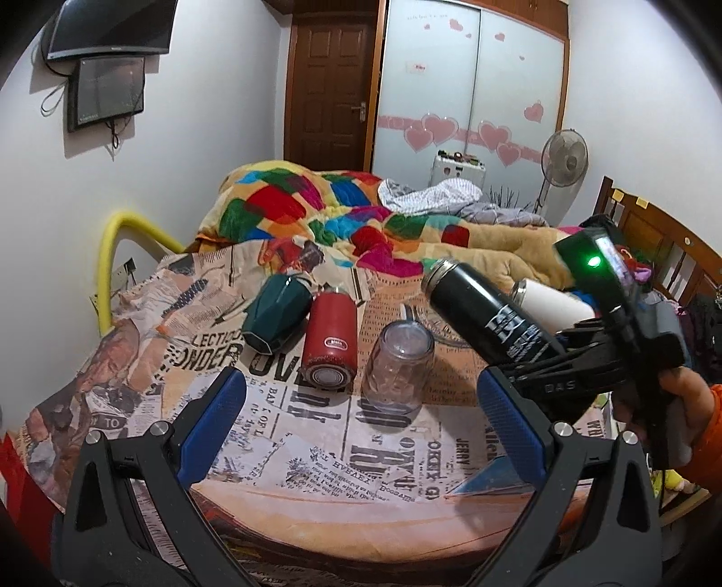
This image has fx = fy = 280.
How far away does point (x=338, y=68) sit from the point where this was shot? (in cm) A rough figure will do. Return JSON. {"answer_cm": 199}
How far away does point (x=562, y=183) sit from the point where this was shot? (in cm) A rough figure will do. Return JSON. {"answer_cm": 140}
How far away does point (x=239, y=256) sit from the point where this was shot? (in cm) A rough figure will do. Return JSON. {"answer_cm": 63}
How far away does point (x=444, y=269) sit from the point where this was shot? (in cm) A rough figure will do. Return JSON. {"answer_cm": 26}
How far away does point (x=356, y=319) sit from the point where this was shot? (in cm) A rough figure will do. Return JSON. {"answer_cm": 33}
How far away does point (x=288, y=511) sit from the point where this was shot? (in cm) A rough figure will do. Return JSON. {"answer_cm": 18}
